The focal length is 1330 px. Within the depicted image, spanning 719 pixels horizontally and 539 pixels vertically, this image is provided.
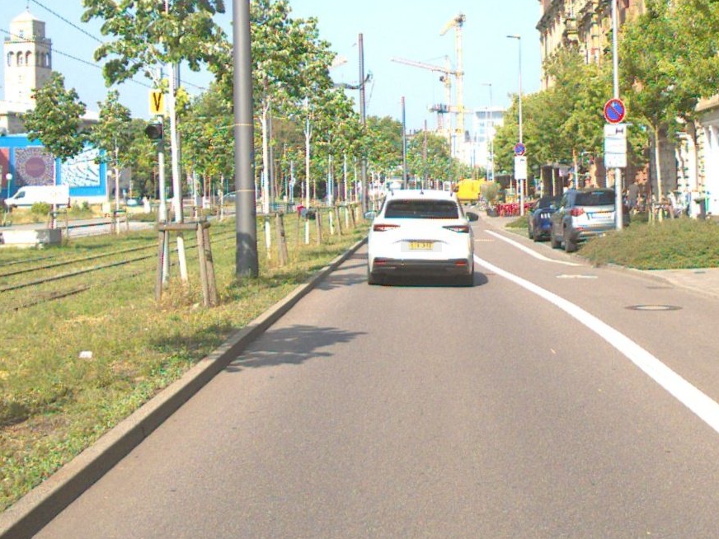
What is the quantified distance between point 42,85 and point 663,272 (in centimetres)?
2988

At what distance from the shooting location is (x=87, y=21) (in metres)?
17.8

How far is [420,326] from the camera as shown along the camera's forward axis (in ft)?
50.7

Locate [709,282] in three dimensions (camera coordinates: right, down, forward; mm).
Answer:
(5838, 216, 21948)

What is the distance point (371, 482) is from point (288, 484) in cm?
44

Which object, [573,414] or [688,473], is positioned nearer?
[688,473]

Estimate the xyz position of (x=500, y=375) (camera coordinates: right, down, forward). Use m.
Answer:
(1.19, 0.85, 11.29)

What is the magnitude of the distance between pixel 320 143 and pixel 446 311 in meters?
29.8

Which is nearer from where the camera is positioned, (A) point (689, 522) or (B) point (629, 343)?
(A) point (689, 522)

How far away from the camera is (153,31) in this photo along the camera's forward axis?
17.6 m

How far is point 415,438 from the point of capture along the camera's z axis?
833cm

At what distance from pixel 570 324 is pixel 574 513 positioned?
30.4ft

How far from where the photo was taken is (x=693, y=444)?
821 cm

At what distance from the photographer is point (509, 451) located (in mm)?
8034

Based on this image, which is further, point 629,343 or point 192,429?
point 629,343

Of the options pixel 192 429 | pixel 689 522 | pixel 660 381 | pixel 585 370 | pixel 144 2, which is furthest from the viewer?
pixel 144 2

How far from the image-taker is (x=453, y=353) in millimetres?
12850

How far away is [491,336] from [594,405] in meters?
4.68

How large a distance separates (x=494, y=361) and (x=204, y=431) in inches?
162

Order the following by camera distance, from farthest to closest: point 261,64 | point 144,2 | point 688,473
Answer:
point 261,64 > point 144,2 > point 688,473

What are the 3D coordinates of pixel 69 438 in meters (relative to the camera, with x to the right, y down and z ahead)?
(-1.70, 0.94, 8.03)

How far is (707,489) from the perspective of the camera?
6.96 meters

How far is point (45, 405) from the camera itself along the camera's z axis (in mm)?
9608
